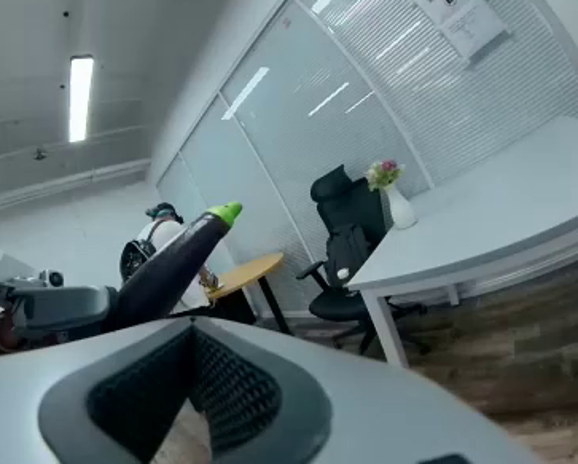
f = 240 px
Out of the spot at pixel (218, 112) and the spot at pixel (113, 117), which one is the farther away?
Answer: the spot at pixel (113, 117)
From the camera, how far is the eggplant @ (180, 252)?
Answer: 17 centimeters
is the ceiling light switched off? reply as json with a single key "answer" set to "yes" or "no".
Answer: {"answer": "no"}
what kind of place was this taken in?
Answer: it looks like an office with glass partition walls and a dark wood-look floor.
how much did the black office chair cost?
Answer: can't tell from the photo
